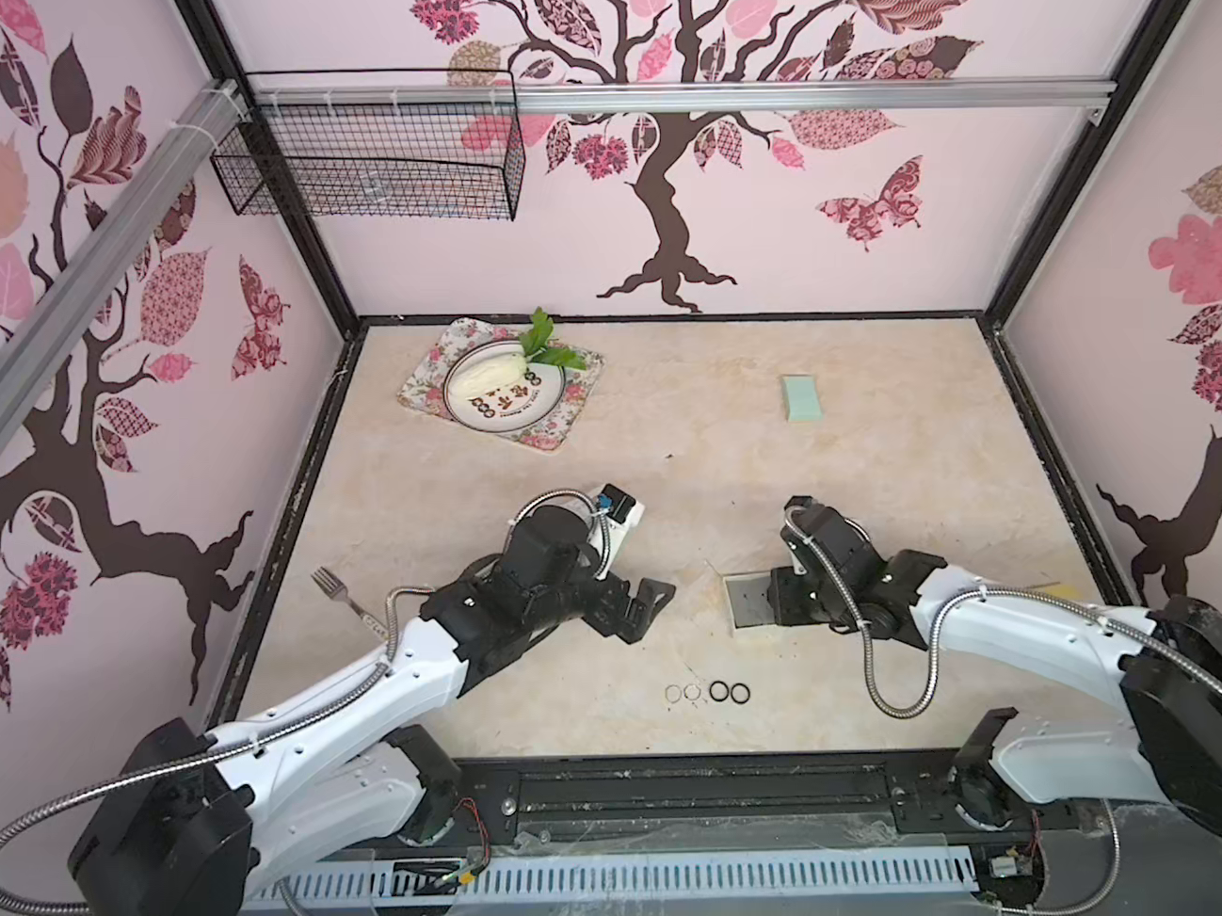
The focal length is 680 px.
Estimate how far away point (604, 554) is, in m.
0.670
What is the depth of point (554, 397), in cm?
108.7
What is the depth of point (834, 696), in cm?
83.1
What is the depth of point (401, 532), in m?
0.965
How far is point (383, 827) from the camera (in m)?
0.606
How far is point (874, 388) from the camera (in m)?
1.140
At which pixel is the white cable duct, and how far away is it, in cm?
(699, 875), 71.4 cm
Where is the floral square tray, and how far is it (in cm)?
(479, 375), 108.2 cm
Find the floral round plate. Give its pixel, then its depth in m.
(493, 387), 1.094 m
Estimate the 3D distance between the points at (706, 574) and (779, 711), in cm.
18.9
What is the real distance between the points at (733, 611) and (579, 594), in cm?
25.5
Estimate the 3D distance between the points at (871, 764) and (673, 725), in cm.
23.0
